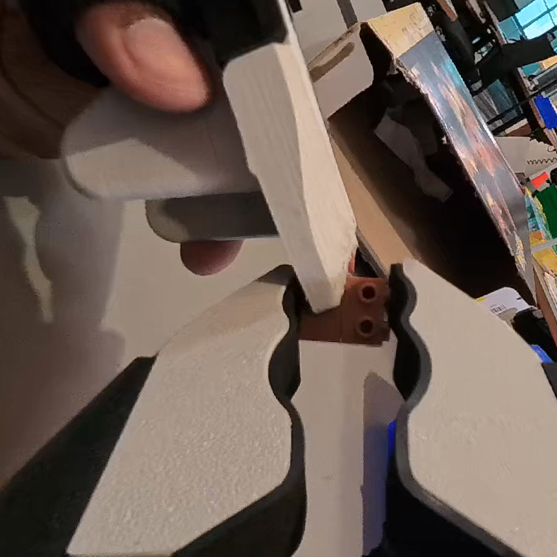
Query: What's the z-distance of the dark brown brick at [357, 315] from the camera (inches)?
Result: approx. 5 in
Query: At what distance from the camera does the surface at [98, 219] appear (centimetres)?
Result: approx. 22 cm
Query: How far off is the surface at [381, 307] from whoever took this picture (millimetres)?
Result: approx. 122 mm
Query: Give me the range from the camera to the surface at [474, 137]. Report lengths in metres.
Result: approx. 0.51 m
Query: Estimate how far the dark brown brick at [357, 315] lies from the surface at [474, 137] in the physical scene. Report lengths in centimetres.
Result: approx. 45 cm
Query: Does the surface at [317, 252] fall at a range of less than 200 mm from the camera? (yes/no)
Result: yes
